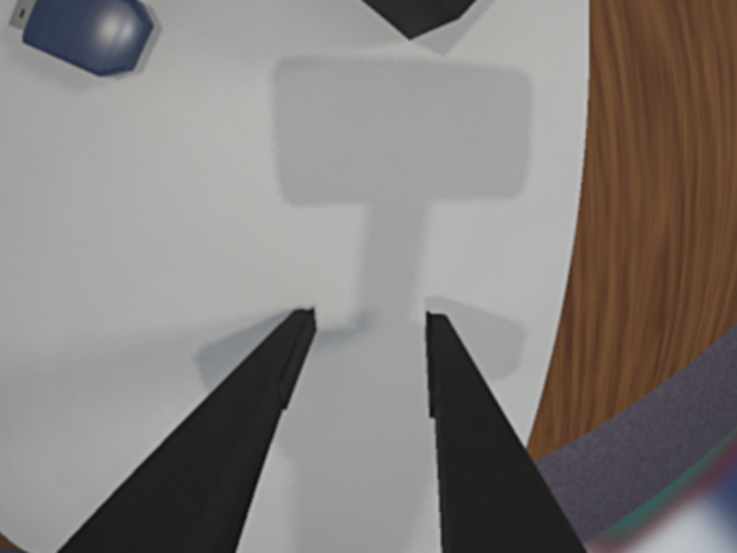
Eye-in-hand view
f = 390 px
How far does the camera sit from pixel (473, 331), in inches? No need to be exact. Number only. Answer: 5
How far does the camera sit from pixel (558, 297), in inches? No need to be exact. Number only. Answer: 5
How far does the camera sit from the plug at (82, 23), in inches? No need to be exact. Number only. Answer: 2
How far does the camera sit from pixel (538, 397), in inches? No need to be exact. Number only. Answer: 6
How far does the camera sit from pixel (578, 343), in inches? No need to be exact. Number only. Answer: 6
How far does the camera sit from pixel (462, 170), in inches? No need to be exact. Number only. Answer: 4
